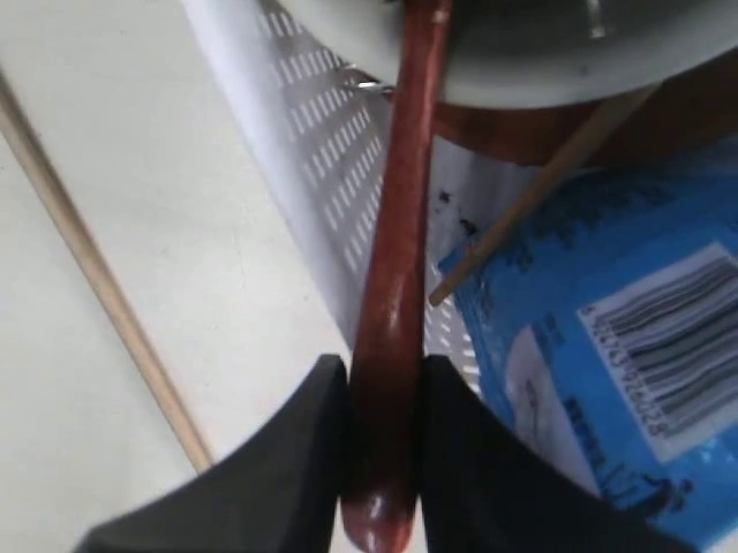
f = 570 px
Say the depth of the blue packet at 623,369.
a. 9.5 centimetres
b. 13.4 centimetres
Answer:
a. 9.5 centimetres
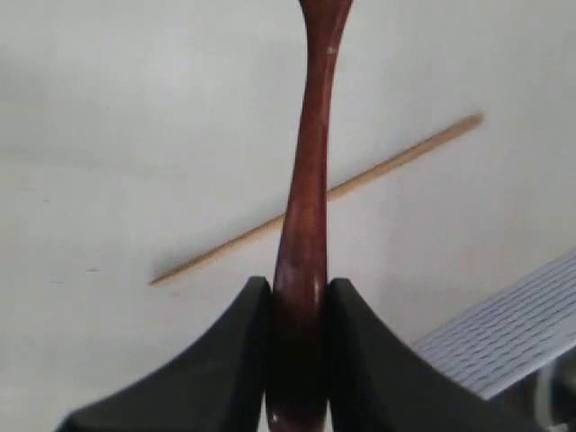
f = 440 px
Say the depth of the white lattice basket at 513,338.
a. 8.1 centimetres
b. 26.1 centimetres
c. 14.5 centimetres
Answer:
b. 26.1 centimetres
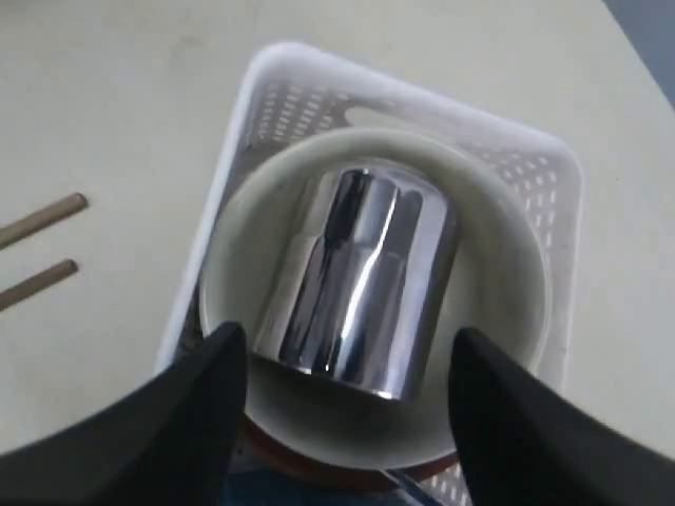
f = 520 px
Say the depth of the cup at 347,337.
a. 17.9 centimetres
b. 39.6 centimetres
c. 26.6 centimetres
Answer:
a. 17.9 centimetres
